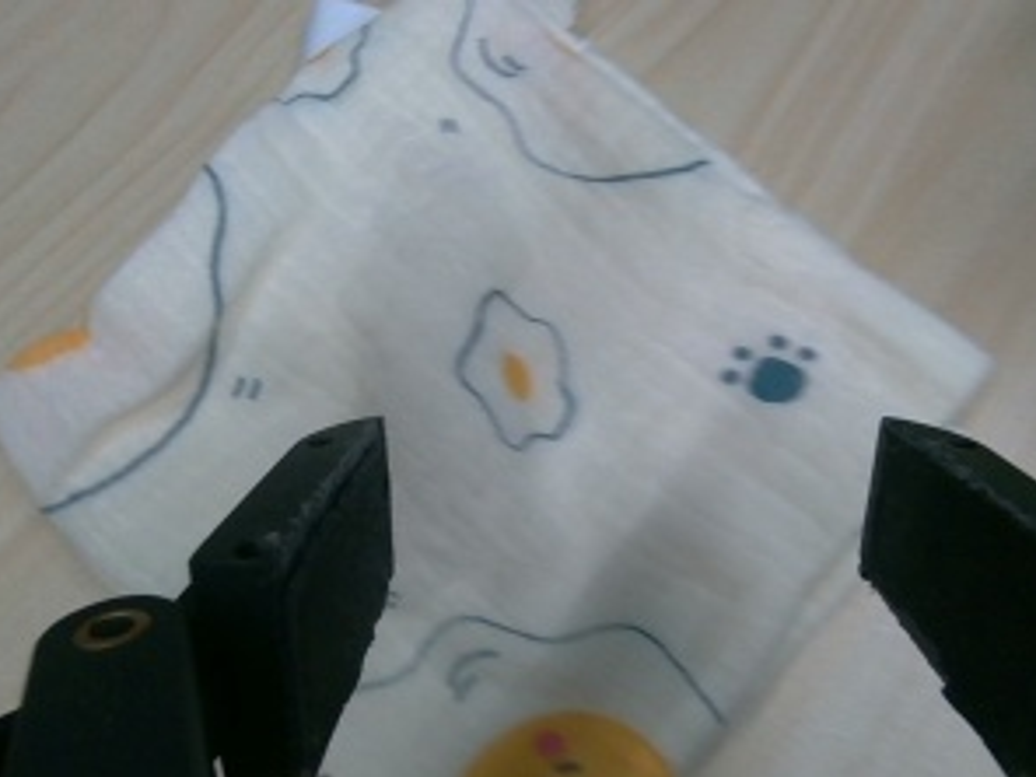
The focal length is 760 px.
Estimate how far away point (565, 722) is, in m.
0.137
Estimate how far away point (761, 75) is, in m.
0.188
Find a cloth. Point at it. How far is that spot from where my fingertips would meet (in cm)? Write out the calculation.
Where the fingertips would meet: pixel (632, 463), depth ≈ 11.2 cm
Cloth: pixel (523, 351), depth ≈ 16.3 cm
Forward = object depth - fingertip depth = 16.3 - 11.2 = 5.1 cm
Right of the fingertips ≈ -1.9 cm
Down from the fingertips ≈ -2.1 cm
Straight-line distance = √(forward² + right² + down²) = √(5.1² + (-1.9)² + (-2.1)²) = 5.8 cm
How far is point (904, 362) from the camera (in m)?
0.163
